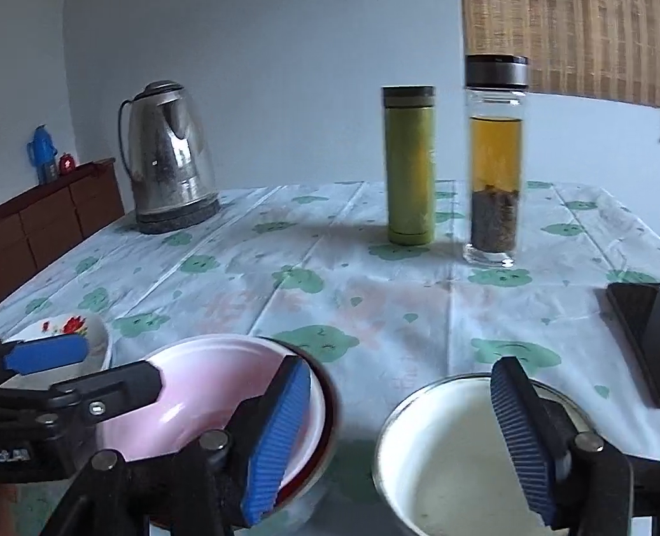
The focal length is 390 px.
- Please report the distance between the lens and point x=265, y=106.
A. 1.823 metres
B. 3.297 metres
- A. 1.823 metres
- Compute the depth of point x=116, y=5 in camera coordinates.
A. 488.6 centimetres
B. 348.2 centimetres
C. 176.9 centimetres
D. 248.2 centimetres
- C. 176.9 centimetres
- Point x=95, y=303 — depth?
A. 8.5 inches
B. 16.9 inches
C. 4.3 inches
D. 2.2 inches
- B. 16.9 inches
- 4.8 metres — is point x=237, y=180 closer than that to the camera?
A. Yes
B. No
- A. Yes
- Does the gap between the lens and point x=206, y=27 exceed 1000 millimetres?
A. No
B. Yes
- B. Yes
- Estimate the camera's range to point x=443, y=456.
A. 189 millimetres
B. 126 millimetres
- A. 189 millimetres
